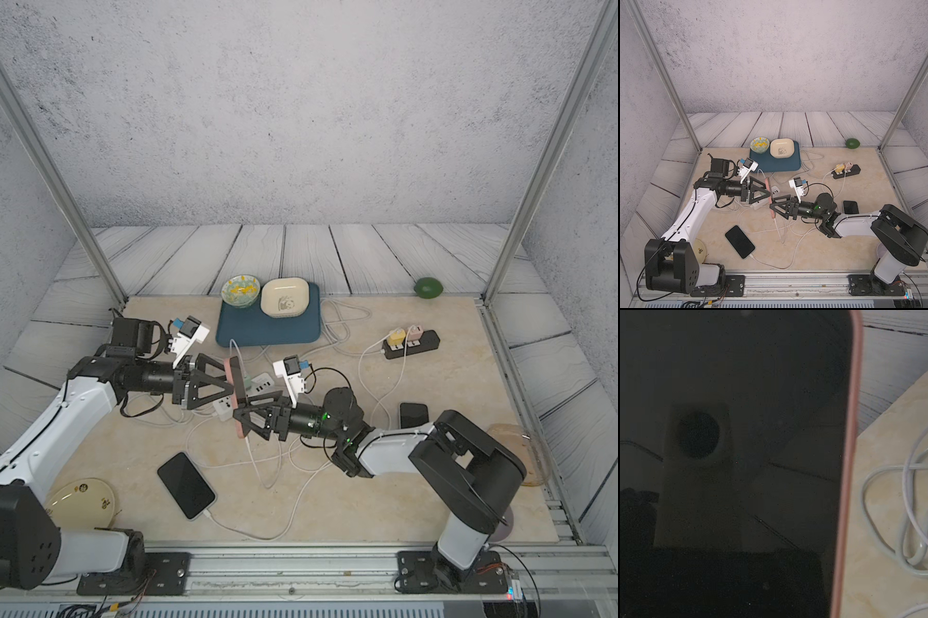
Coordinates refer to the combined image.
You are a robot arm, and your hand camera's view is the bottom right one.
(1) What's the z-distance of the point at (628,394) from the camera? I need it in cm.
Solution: I'd estimate 6.1 cm.
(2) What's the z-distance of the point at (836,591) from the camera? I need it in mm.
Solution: 80 mm, roughly.
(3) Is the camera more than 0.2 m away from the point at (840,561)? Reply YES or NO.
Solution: NO
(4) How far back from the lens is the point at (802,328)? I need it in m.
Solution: Maybe 0.067 m.
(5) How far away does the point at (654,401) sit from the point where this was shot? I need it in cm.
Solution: Roughly 6.3 cm from the viewpoint.
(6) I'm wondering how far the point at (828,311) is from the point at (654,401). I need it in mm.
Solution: I'd say 40 mm.
